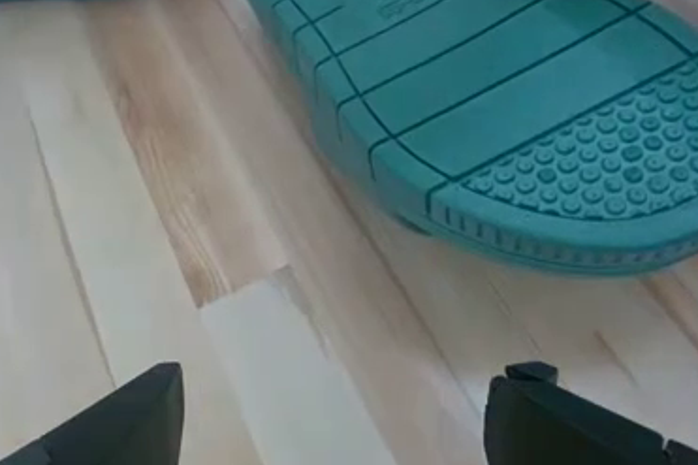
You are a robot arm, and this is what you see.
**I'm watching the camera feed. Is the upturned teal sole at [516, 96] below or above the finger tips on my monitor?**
above

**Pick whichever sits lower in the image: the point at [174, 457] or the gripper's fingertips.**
the point at [174, 457]

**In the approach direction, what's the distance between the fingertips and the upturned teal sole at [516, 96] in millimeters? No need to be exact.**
approximately 99 millimetres

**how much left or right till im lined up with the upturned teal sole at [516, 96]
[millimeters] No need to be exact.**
right 64 millimetres

